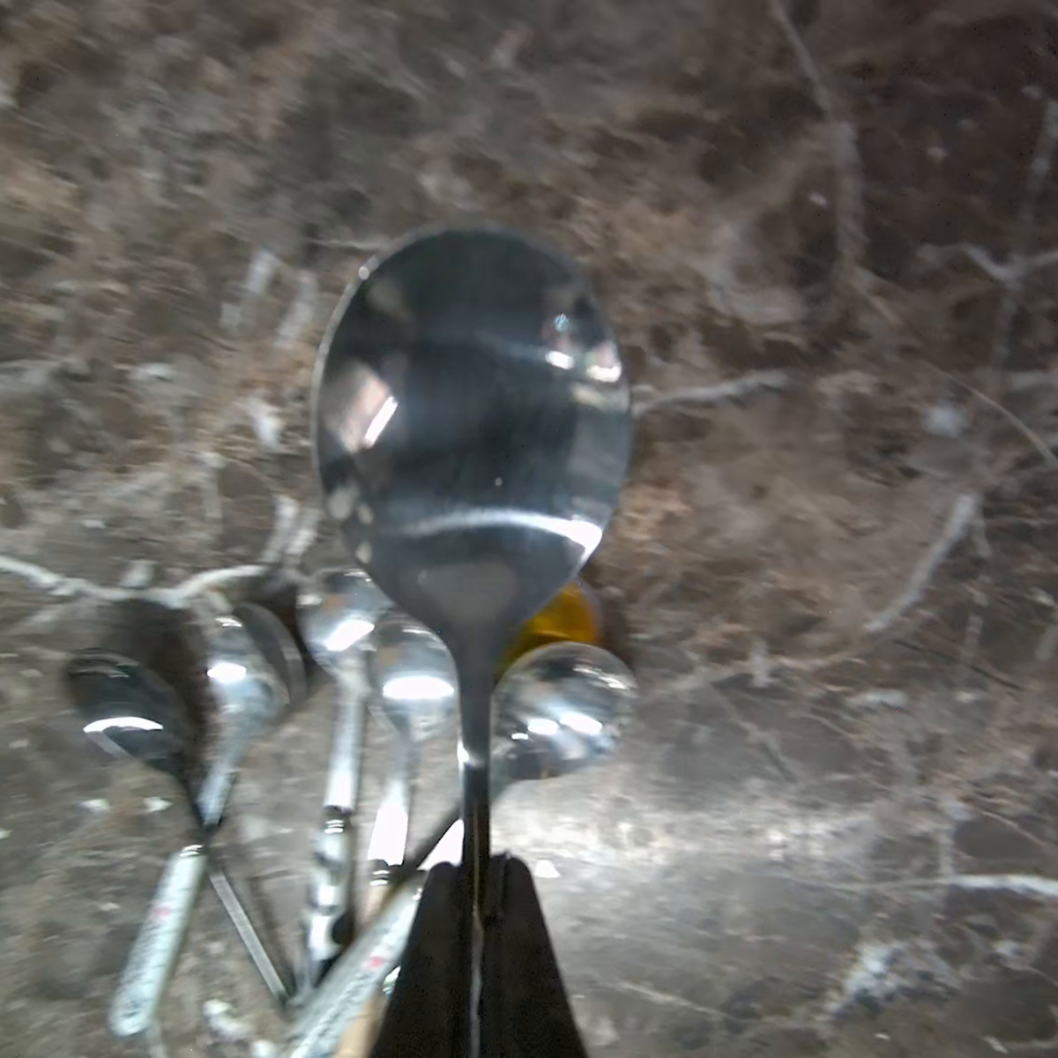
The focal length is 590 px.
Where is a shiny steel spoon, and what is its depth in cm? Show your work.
Position in the image: (339, 604)
Opposite edges: (343, 569), (343, 943)
Span in pixels = 943 - 569 = 374 px
Physical span ≈ 12.2 cm
Distance = focal length · physical span / span in pixels = 590 · 12.2 / 374 = 19.2 cm
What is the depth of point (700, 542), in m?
0.175
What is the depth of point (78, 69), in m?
0.202
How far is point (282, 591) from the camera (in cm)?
20.7
